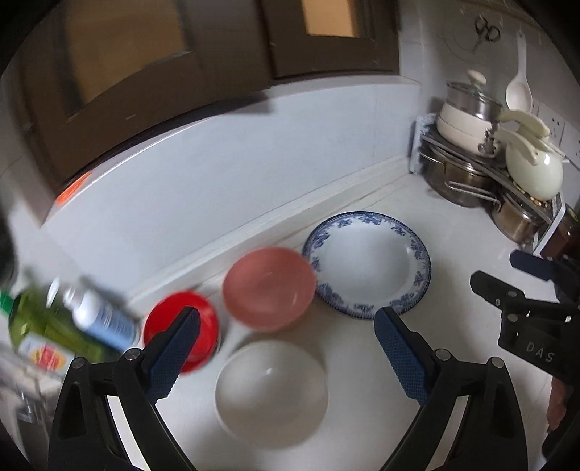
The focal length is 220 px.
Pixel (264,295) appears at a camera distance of 31.5 cm.
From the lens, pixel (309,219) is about 40.1 cm away.
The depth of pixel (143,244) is 27.0 cm.
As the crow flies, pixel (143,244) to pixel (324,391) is 30.0 cm.
